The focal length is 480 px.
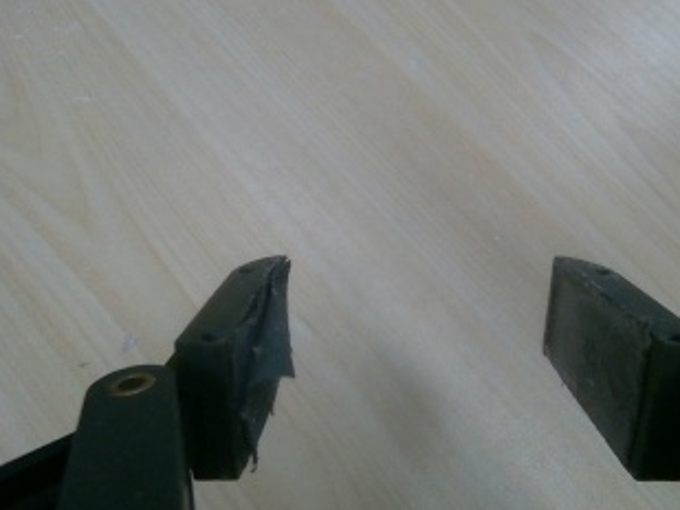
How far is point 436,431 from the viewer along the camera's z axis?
0.149 meters

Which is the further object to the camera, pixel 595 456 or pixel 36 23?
pixel 36 23

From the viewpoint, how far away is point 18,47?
184 mm

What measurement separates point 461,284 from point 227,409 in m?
0.114

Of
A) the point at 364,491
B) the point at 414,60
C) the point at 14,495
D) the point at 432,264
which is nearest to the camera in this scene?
the point at 14,495

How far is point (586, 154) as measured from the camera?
0.625 ft

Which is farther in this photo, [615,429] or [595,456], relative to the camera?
[595,456]

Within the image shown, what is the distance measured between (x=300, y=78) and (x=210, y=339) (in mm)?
145

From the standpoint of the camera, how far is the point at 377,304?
6.38 inches

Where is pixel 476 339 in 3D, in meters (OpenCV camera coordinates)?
(0.047, 0.029, 0.161)

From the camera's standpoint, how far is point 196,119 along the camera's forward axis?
18.0 centimetres

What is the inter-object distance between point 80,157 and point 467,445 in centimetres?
16.2

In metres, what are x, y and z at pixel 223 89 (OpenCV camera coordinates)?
(-0.044, -0.063, 0.186)

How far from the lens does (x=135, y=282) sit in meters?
0.158

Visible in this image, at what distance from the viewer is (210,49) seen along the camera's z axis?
19.1cm

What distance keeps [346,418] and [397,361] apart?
2.4 cm

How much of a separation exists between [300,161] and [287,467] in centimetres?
10.4

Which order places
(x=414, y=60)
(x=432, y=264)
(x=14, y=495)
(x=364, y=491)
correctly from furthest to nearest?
(x=414, y=60)
(x=432, y=264)
(x=364, y=491)
(x=14, y=495)

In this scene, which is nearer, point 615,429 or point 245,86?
point 615,429

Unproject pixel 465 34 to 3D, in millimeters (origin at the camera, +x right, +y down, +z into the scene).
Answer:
(55, -97, 206)

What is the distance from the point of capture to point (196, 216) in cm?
16.7

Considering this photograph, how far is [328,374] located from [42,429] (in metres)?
0.083

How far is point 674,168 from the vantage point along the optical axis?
193 mm
